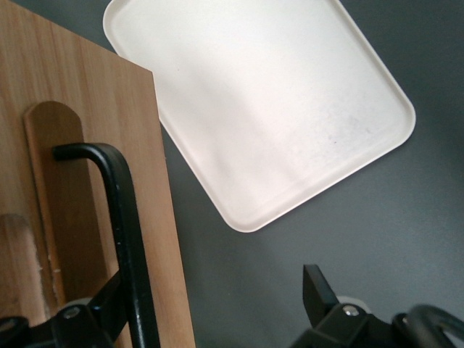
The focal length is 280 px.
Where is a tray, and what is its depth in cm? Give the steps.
Location: (279, 101)
Edge pixels: (167, 129), (347, 14)
Size in the image = √((347 - 167)² + (129 - 14)²) = 214 px
True size ≈ 27.5 cm
Distance from the camera = focal length × true size / size in the image = 280 × 27.5 / 214 = 36.0 cm
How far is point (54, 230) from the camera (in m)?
0.127
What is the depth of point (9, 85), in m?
0.124
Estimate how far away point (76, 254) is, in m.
0.136
